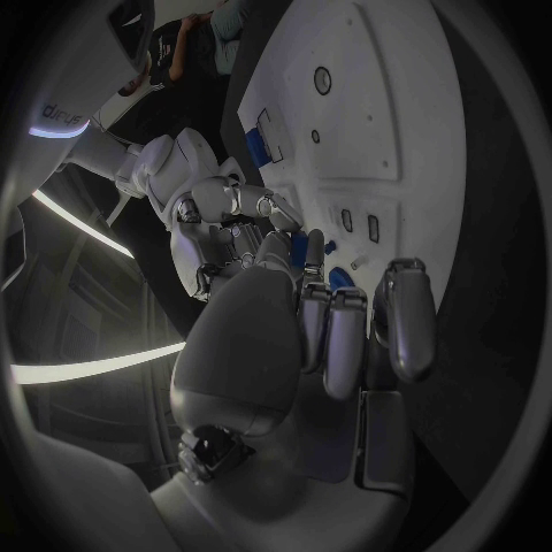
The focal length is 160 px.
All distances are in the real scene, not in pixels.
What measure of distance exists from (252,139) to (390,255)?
26.0 cm

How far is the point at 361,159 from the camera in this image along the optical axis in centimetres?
10.6

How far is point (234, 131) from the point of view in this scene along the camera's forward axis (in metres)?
0.38

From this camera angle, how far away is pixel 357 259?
0.590ft

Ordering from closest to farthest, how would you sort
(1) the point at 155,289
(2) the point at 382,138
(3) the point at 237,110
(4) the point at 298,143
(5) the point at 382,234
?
(2) the point at 382,138, (5) the point at 382,234, (4) the point at 298,143, (3) the point at 237,110, (1) the point at 155,289

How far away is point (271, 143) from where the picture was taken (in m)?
0.20

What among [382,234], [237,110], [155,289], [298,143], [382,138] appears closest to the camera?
[382,138]

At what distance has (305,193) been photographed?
0.752 feet

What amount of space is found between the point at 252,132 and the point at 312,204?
15.0 cm

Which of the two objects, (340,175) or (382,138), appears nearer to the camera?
(382,138)

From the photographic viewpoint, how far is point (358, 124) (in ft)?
0.30

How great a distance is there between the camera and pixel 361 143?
3.85 inches

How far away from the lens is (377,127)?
0.08 m

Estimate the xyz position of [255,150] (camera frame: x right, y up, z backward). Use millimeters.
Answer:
(-39, 184, -244)

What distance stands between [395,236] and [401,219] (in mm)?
14

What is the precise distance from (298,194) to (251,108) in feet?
0.55

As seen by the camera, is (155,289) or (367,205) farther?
(155,289)

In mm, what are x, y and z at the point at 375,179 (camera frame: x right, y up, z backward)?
(87, 69, -111)

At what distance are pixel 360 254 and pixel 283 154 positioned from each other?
15.4cm

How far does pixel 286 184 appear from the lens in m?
0.27

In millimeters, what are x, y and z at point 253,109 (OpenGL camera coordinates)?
(-45, 249, -223)

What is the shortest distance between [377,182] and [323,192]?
3.14 inches

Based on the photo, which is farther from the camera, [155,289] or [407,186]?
[155,289]
